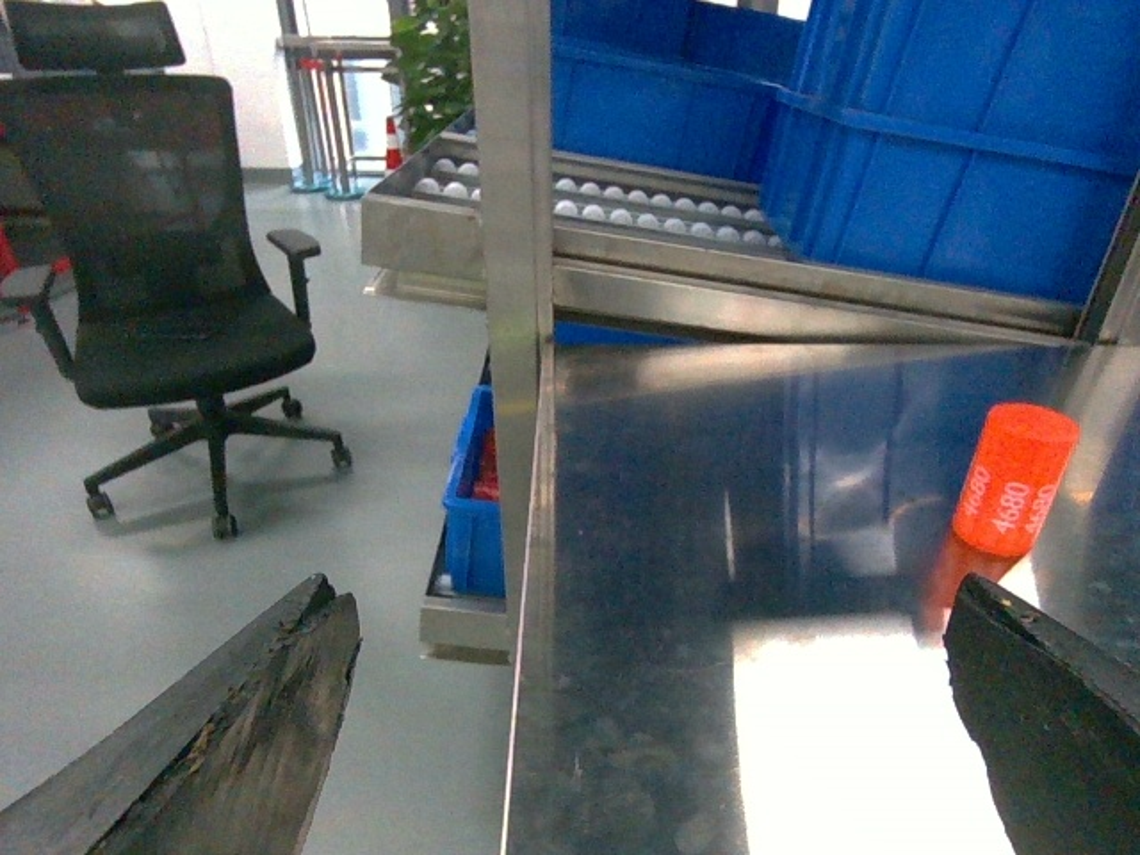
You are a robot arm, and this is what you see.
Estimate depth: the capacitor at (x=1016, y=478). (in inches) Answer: 16.2
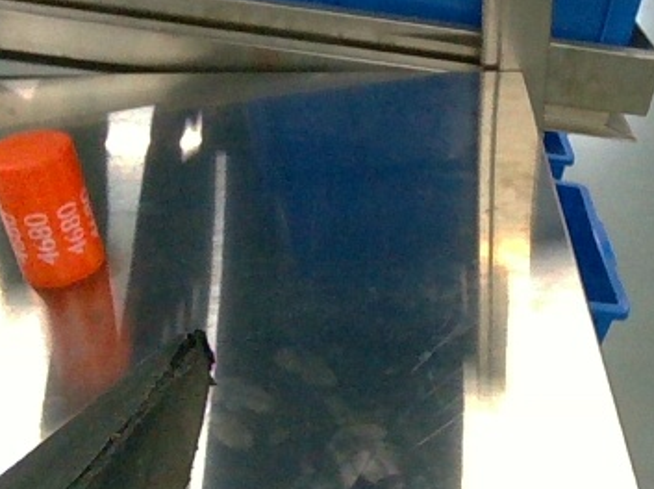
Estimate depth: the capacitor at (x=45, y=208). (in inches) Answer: 16.2
